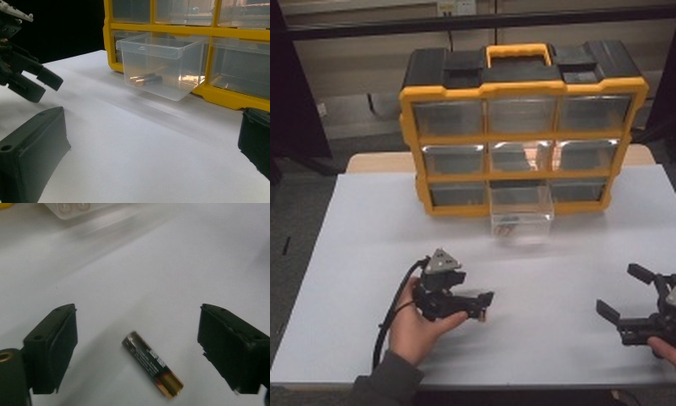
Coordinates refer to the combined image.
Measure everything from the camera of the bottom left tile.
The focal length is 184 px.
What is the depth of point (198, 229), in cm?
25.5
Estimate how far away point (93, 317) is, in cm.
15.0
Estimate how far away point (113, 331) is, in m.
0.147
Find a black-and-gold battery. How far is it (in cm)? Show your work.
Position in the image: (152, 364)
Endpoints: (126, 337), (177, 394)
Size in the image = √((177 - 126)² + (394 - 337)²) = 76 px
True size ≈ 4.9 cm
Distance from the camera = focal length × true size / size in the image = 184 × 4.9 / 76 = 11.9 cm
